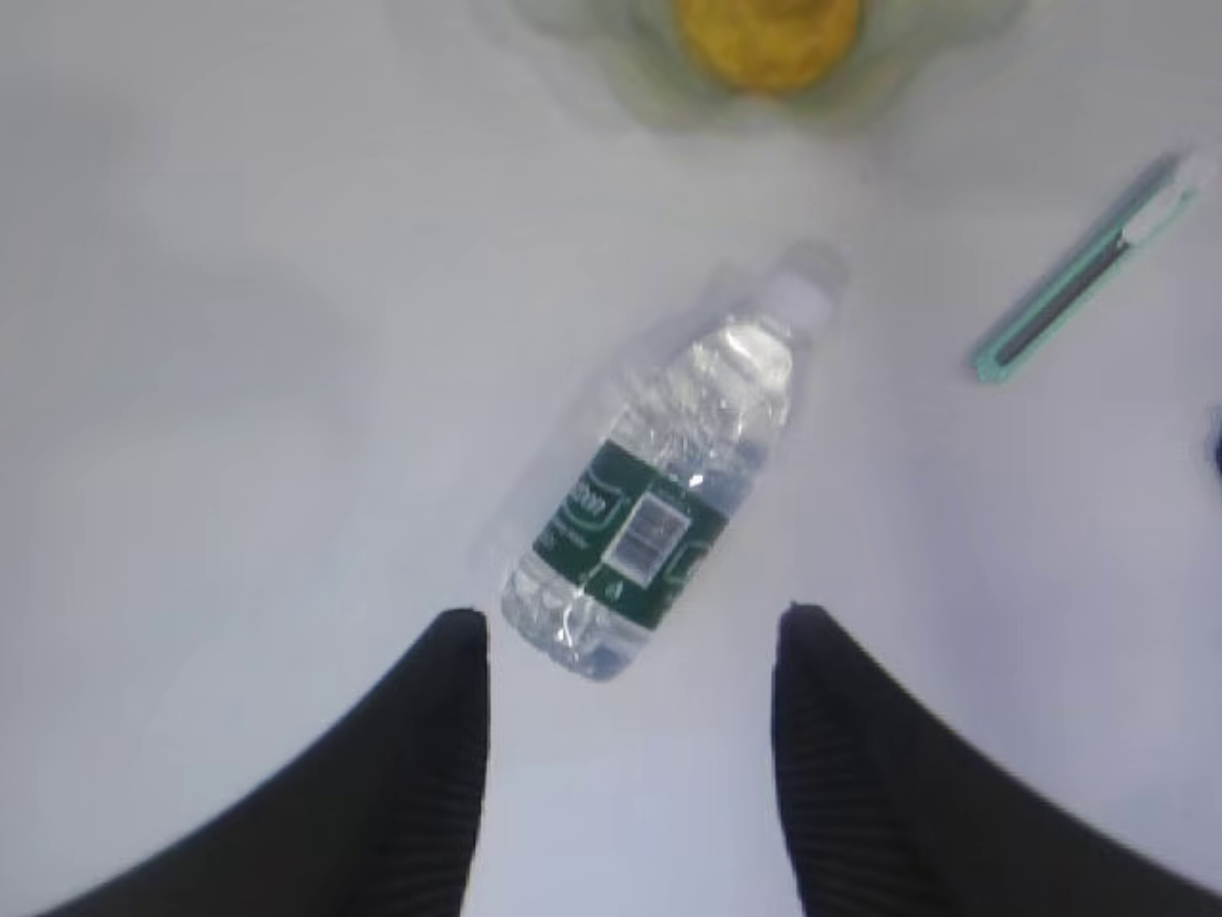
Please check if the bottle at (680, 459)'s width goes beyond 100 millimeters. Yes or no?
No
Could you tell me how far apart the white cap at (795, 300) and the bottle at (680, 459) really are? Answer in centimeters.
7.7 centimeters or so.
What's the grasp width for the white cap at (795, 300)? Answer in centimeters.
I'd say 2.8 centimeters.
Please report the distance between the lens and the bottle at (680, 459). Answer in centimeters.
That's 35.0 centimeters.
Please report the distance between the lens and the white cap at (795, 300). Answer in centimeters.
The depth is 36.3 centimeters.
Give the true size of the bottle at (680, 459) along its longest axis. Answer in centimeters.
Around 17.4 centimeters long.
